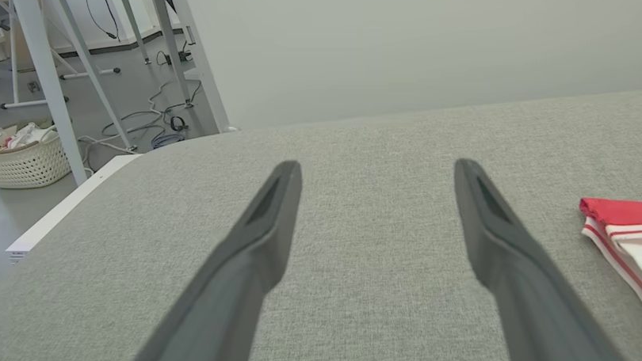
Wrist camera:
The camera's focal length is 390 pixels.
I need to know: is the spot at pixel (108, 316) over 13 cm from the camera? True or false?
true
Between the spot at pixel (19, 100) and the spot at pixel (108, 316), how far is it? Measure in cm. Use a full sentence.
A straight line from the spot at pixel (108, 316) to the spot at pixel (19, 100) would be 267.0 cm long.
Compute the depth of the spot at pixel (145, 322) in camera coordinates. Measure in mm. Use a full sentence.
Relative to the camera, the spot at pixel (145, 322) sits at a depth of 289 mm.
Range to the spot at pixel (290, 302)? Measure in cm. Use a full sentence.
The range from the camera to the spot at pixel (290, 302) is 27.3 cm.
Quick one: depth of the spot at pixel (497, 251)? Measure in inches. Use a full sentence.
Looking through the camera, the spot at pixel (497, 251) is about 3.0 in away.
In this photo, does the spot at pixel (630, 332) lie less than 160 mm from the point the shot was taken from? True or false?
false
